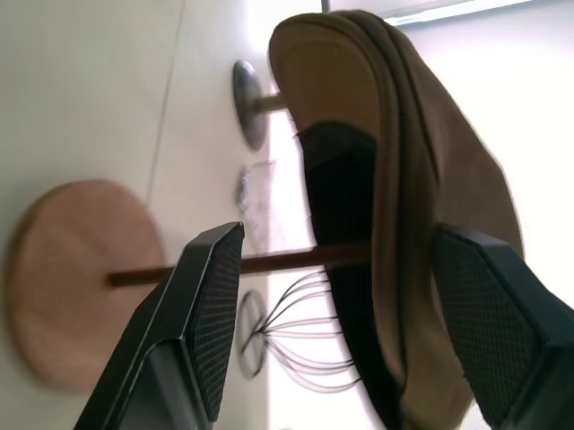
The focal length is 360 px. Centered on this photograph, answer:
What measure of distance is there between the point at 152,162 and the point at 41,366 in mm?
203

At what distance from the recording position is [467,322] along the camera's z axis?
0.260ft

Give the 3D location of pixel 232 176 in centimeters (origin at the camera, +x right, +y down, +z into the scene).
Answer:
(-7.6, -5.8, 54.3)

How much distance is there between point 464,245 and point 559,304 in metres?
0.021

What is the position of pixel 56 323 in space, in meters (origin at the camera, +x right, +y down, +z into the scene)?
(-0.135, 0.065, 0.208)

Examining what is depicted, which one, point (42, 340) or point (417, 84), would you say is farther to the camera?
point (42, 340)

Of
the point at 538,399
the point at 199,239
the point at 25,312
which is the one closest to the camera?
the point at 538,399

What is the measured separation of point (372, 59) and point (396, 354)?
0.278ft

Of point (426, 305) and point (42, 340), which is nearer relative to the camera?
point (426, 305)

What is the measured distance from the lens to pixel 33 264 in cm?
19.8

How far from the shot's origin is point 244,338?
0.567 meters

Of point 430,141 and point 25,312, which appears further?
point 25,312

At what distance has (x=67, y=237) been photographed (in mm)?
223

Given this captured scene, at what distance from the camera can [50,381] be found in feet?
0.667

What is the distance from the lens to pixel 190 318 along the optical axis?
0.062 metres

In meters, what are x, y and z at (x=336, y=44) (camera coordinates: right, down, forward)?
(0.017, -0.054, 0.111)

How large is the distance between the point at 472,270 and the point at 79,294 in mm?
231

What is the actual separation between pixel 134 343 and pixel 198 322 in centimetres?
1.1

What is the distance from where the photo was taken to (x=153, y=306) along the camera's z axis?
0.212ft

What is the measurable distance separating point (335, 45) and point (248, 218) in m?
0.488

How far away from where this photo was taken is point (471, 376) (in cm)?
7.8

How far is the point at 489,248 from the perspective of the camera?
7.5 cm

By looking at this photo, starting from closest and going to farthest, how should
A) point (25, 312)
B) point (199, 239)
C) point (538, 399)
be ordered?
point (538, 399), point (199, 239), point (25, 312)
